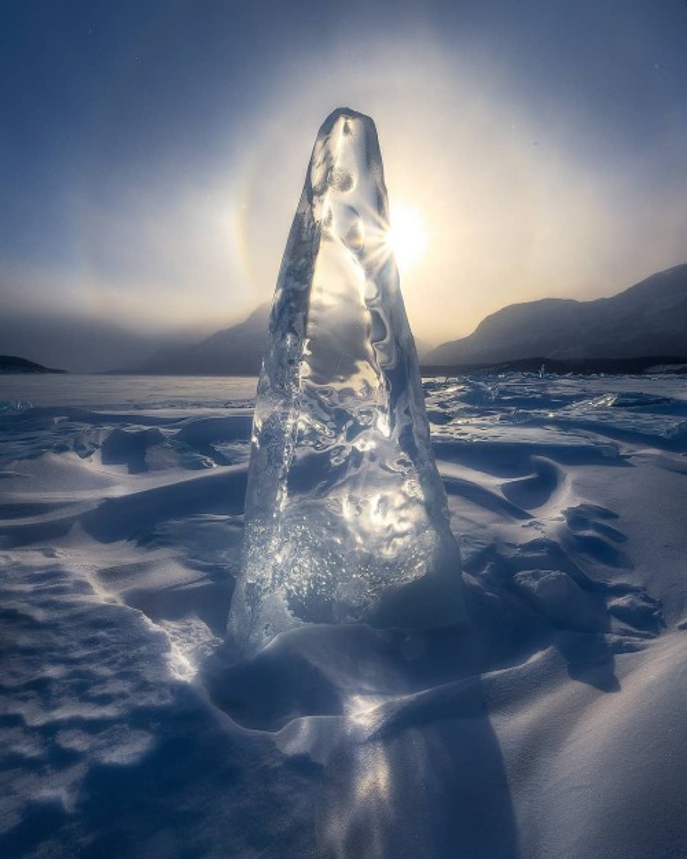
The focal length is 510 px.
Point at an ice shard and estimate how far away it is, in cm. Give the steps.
Pixel: (344, 426)
Opposite edges: (340, 109), (344, 620)
Apparent size = sqrt((344 - 340)**2 + (620 - 109)**2) = 511 px
True size ~ 75.0 cm
Distance = focal length * true size / apparent size = 510 * 75.0 / 511 = 74.9 cm
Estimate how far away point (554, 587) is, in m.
0.752
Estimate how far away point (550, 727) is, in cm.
52.7
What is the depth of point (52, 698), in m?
0.553
